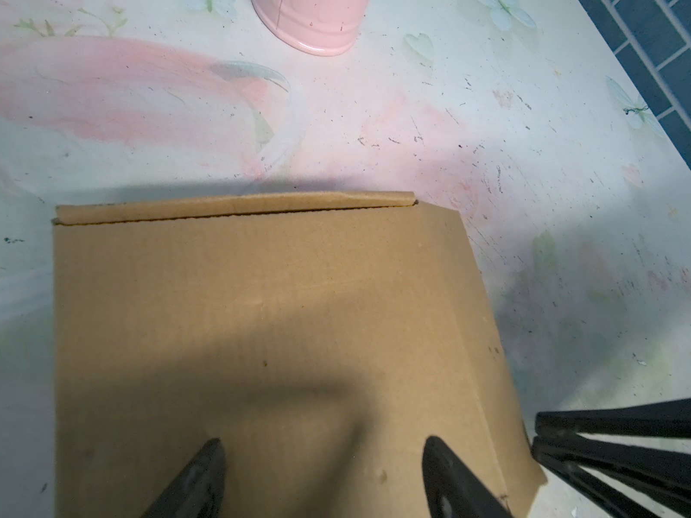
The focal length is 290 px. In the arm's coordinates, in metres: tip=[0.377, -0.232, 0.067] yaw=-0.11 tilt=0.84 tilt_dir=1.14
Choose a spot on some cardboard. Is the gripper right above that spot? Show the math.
Cardboard: pixel (292, 330)
Going straight down, the gripper lands at: (311, 446)
Error right in the picture ≈ -0.008 m
Error up in the picture ≈ 0.038 m
Picture right, in the arm's axes = (cos(yaw), sin(yaw)) = (cos(-0.11), sin(-0.11)) = (0.994, -0.110)
Picture up, in the arm's axes = (-sin(yaw), cos(yaw)) = (0.110, 0.994)
Move = error right × picture right + error up × picture up = -0.008 × (0.994, -0.110) + 0.038 × (0.110, 0.994) = (-0.004, 0.039) m
Goal = tip + move = (0.377, -0.232) + (-0.004, 0.039) = (0.373, -0.193) m
Length of the move = √((-0.004)² + 0.039²) = 0.039 m
Lined up (within 0.02 m)? 0.039 ≥ 0.02, so no
